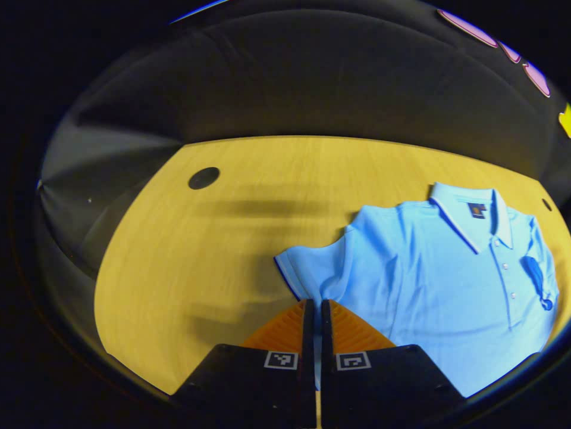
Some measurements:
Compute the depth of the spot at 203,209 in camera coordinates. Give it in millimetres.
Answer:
227 millimetres.
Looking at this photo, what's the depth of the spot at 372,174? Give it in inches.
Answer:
9.3 inches.
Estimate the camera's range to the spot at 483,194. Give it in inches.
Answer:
7.1 inches.
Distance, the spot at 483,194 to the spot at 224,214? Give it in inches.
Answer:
15.2 inches.
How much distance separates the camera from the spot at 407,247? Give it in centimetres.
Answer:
15.3 centimetres.
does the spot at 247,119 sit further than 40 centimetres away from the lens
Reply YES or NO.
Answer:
NO.
